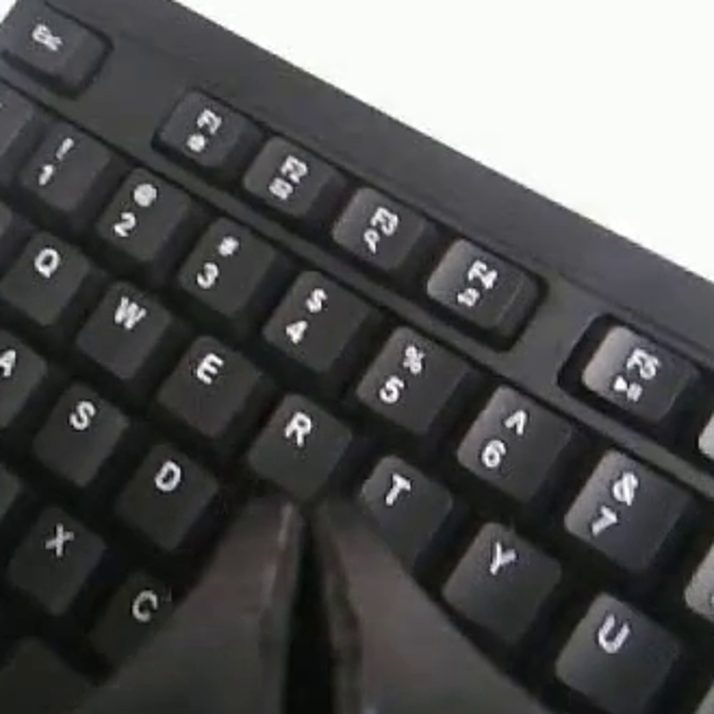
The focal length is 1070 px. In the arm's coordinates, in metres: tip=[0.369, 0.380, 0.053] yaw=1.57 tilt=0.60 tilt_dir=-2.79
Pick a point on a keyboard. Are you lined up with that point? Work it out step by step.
Keyboard: at (159, 283)
Going straight down, the gripper lands at: (366, 612)
Error right in the picture ≈ -0.038 m
Error up in the picture ≈ 0.055 m
Picture right, in the arm's axes = (cos(yaw), sin(yaw)) = (cos(1.57), sin(1.57)) = (0.001, 1.000)
Picture up, in the arm's axes = (-sin(yaw), cos(yaw)) = (-1.000, 0.001)
Move = error right · picture right + error up · picture up = -0.038 · (0.001, 1.000) + 0.055 · (-1.000, 0.001) = (-0.055, -0.038) m
New position = tip + move = (0.369, 0.380) + (-0.055, -0.038) = (0.314, 0.342) m
Length of the move = √((-0.055)² + (-0.038)²) = 0.067 m
Lined up (within 0.02 m)? 0.067 ≥ 0.02, so no
